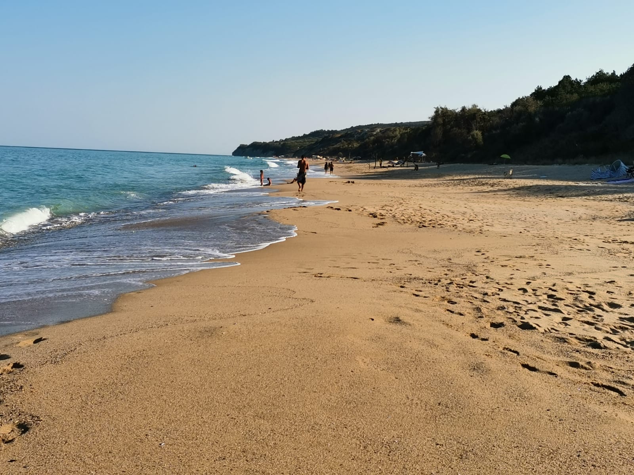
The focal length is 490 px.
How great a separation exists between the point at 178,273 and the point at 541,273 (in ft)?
16.7

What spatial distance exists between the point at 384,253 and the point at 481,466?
5.99 metres

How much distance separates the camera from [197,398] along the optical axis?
305 cm

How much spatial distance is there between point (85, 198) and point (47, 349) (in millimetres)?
19746

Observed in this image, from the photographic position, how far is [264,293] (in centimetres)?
576

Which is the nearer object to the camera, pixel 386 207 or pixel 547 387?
pixel 547 387

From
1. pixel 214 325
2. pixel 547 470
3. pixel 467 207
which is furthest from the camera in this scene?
pixel 467 207

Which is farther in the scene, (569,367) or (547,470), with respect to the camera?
(569,367)

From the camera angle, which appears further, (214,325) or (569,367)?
(214,325)

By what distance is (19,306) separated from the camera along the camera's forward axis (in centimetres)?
557

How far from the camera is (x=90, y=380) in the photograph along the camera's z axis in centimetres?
333

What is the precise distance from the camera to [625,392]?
3186mm

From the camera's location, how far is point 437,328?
173 inches

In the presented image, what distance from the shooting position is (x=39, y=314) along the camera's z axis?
5223mm

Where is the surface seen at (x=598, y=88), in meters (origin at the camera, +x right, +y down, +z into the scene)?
(26.82, -14.23, 46.75)

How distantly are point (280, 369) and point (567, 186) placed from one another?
1982 cm

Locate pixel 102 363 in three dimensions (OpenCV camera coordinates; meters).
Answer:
(-1.59, 0.94, 3.62)

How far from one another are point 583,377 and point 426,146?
63.5m

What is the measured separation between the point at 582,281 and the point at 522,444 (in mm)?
4138

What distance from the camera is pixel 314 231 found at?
36.4ft

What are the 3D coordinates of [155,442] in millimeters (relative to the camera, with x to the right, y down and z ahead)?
(-857, 1085, 2594)

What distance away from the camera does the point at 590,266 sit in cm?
684

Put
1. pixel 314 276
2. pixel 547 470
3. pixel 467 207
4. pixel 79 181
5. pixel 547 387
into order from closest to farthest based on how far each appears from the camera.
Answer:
pixel 547 470 → pixel 547 387 → pixel 314 276 → pixel 467 207 → pixel 79 181
